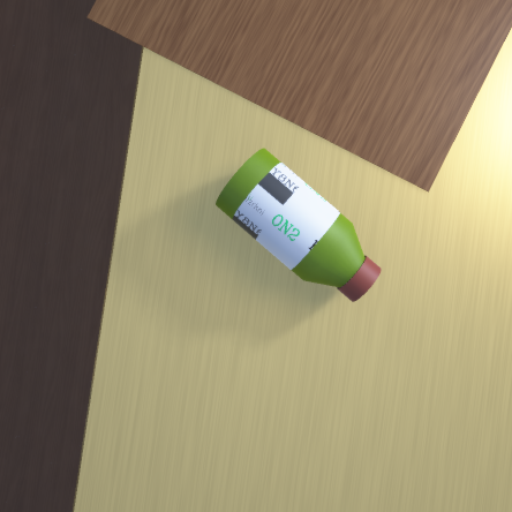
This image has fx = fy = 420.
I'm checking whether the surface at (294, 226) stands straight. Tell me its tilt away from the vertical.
85°

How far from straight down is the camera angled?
5°

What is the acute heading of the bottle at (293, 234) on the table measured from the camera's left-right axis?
41°

